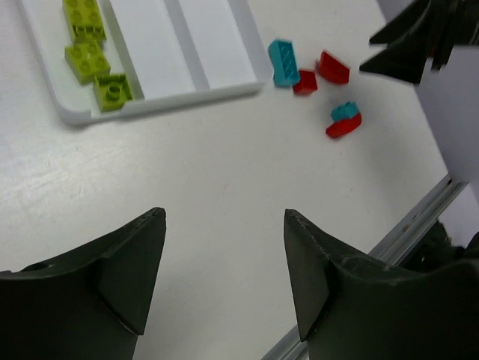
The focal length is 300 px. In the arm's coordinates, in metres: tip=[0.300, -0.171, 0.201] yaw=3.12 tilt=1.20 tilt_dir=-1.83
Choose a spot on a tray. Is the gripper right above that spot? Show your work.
Tray: at (183, 52)
Where the gripper would land: (137, 236)
Error right in the picture: about 0.034 m
Error up in the picture: about 0.230 m
Picture right, in the arm's axes = (cos(yaw), sin(yaw)) = (cos(3.12), sin(3.12)) = (-1.000, 0.022)
Picture up, in the arm's axes = (-sin(yaw), cos(yaw)) = (-0.022, -1.000)
Move = error right * picture right + error up * picture up = 0.034 * (-1.000, 0.022) + 0.230 * (-0.022, -1.000) = (-0.039, -0.229) m
New position = tip + move = (0.300, -0.171) + (-0.039, -0.229) = (0.261, -0.400) m
Distance to move = sqrt((-0.039)^2 + (-0.229)^2) = 0.232 m
Lined up (within 0.02 m)? 0.232 >= 0.02, so no
